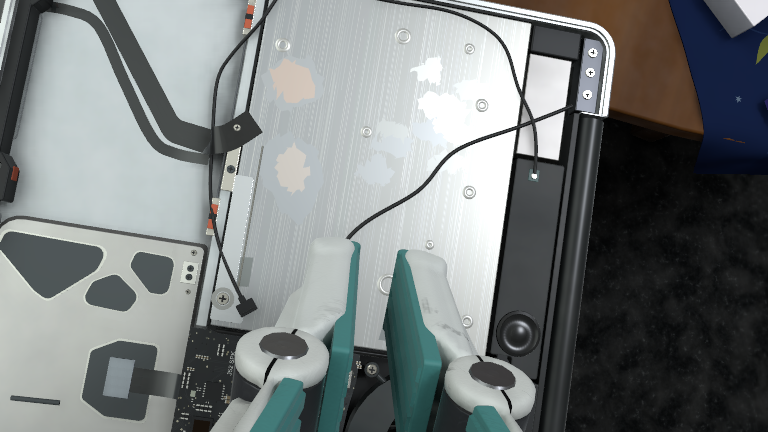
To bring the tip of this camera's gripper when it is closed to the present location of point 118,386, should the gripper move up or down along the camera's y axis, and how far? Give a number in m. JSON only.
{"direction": "down", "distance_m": 0.037}

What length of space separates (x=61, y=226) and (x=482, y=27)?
174 millimetres

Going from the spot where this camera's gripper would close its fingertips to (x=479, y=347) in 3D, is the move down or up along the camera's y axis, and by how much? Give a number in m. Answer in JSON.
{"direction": "down", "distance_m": 0.024}

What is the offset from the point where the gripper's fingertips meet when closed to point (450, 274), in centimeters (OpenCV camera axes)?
(2.8, -0.3, 8.2)

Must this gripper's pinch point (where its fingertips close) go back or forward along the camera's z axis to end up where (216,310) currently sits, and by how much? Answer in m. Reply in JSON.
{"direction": "forward", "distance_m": 0.072}

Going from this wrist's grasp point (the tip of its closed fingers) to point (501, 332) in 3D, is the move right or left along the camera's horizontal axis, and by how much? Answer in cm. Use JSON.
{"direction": "right", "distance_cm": 4.7}

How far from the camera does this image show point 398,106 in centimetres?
25.6

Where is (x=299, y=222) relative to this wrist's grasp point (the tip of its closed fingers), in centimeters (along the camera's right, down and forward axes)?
(-2.8, -2.2, 7.8)

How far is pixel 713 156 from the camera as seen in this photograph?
55.3cm

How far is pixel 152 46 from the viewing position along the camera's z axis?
257 mm

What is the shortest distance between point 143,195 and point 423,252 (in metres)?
0.125

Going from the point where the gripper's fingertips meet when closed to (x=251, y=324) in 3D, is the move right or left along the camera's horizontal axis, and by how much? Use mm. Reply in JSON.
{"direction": "left", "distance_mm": 45}

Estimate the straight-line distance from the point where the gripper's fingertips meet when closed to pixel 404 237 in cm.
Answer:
8.3

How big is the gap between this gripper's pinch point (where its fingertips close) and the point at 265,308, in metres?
0.084

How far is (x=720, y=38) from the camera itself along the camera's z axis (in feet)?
1.783

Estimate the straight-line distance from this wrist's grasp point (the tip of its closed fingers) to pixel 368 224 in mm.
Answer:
83

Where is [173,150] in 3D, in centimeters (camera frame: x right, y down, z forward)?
(-7.9, -2.5, 25.4)

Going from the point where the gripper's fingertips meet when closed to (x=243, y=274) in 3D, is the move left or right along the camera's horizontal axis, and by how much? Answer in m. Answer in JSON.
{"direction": "left", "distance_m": 0.048}

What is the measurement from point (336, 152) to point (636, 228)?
0.913 m

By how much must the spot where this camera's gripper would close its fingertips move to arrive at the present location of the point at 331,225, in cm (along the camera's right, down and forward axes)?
(-1.7, -2.1, 7.9)
